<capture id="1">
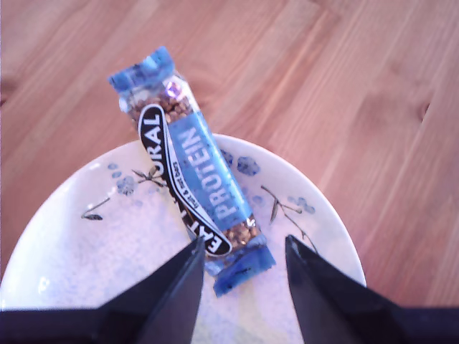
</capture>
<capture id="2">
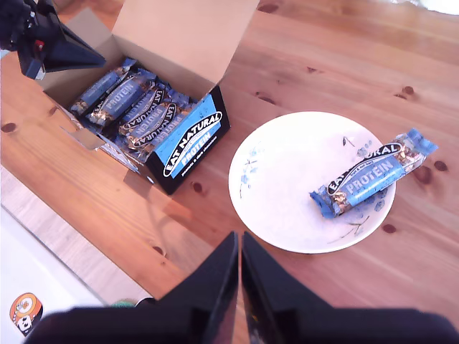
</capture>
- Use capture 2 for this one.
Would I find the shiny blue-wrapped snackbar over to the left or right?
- Right.
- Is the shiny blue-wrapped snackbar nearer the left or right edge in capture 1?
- Left.
